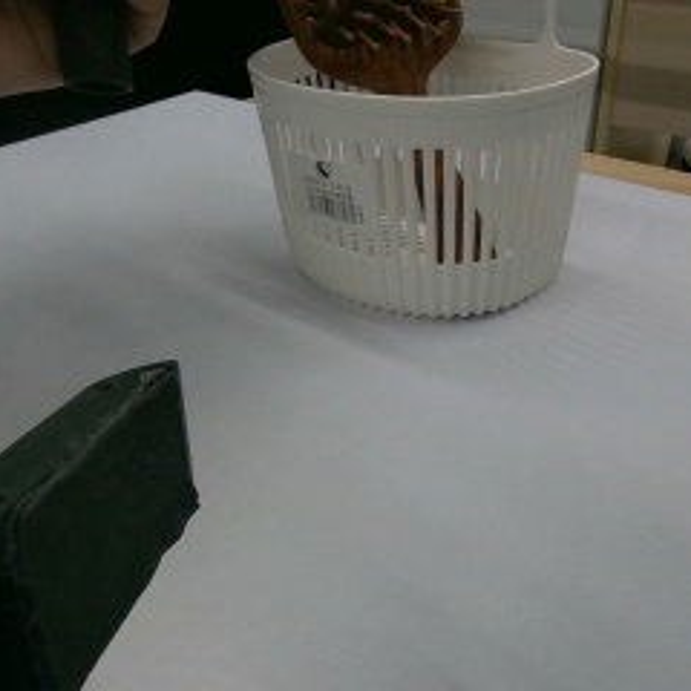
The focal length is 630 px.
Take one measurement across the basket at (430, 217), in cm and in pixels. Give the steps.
True size ≈ 14.2 cm
Opposite edges: (276, 195), (584, 146)
Size in the image = √((584 − 276)² + (195 − 146)²) = 312 px
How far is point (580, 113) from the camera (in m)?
0.260
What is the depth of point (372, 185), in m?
0.251
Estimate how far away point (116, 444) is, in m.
0.072
